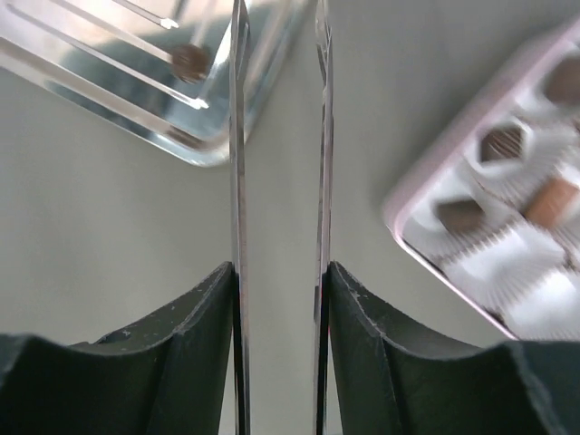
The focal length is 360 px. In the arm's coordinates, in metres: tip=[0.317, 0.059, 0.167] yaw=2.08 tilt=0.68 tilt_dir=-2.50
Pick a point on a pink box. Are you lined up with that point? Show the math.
Pink box: at (392, 213)
Spot straight below the gripper: (303, 209)
Error right in the picture ≈ 0.067 m
Error up in the picture ≈ 0.004 m
Picture right, in the arm's axes = (cos(yaw), sin(yaw)) = (cos(2.08), sin(2.08)) = (-0.487, 0.873)
Picture up, in the arm's axes = (-sin(yaw), cos(yaw)) = (-0.873, -0.487)
Move = error right × picture right + error up × picture up = 0.067 × (-0.487, 0.873) + 0.004 × (-0.873, -0.487) = (-0.036, 0.057) m
New position = tip + move = (0.317, 0.059) + (-0.036, 0.057) = (0.281, 0.116) m
Length of the move = √((-0.036)² + 0.057²) = 0.067 m
Lined up (within 0.02 m)? 0.067 ≥ 0.02, so no
